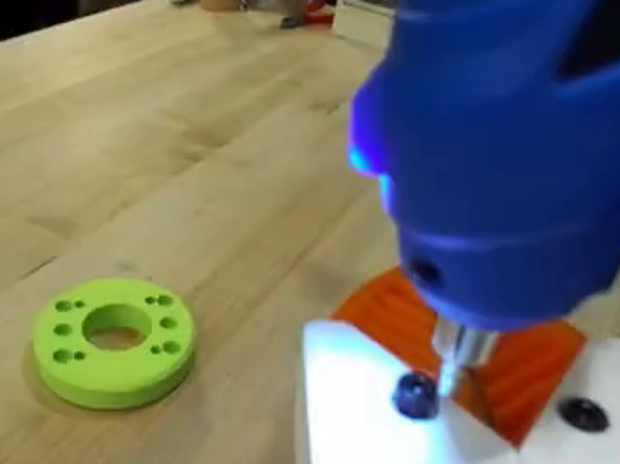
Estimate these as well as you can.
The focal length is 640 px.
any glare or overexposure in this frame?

Yes, on the white part at the bottom.

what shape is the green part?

It's a thick round ring with a large hole in the center and smaller holes around it.

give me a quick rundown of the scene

A blue tool with a metal tip is pointing down near a dark screw head on a white part, with an orange piece behind it. A bright green ring with holes sits to the left on a light wooden table. A few blurry items are along the far edge of the table.

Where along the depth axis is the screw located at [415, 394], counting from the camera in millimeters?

97

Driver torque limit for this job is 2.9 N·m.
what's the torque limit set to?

2.9 N·m

